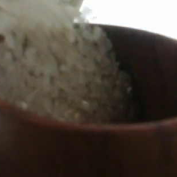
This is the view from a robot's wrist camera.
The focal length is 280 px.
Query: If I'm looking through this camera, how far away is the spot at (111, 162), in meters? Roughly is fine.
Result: Its depth is about 0.06 m.
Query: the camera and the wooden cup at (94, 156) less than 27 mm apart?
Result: No
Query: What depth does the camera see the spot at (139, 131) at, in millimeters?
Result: About 57 mm.
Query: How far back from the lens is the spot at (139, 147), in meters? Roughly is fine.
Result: Approximately 0.06 m.
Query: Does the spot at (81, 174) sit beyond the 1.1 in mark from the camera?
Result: Yes
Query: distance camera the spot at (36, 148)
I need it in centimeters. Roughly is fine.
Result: 6 cm from the camera.
